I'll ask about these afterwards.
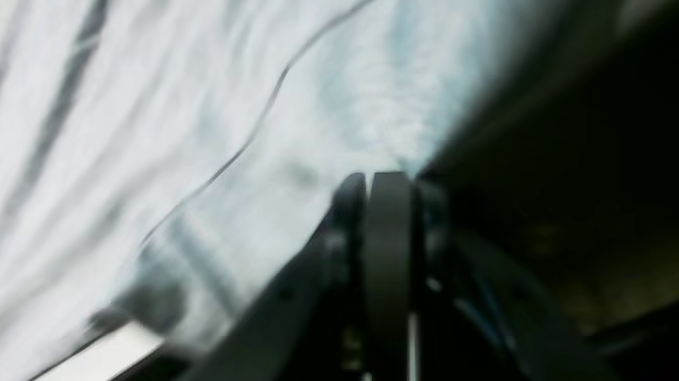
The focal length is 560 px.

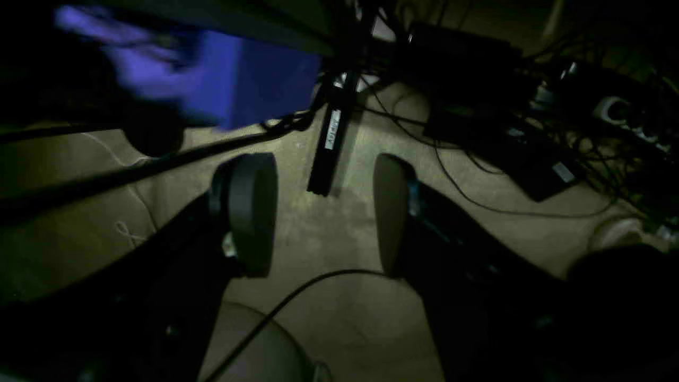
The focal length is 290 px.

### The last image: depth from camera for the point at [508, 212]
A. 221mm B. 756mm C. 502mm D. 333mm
D

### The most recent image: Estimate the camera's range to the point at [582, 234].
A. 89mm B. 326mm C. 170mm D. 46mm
B

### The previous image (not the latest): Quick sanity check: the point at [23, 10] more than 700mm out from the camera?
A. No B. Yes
A

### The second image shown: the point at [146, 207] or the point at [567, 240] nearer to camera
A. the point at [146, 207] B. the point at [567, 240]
B

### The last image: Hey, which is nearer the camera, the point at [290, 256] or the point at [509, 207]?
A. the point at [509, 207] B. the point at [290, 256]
A

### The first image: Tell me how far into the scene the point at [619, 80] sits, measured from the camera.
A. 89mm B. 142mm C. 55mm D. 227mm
B

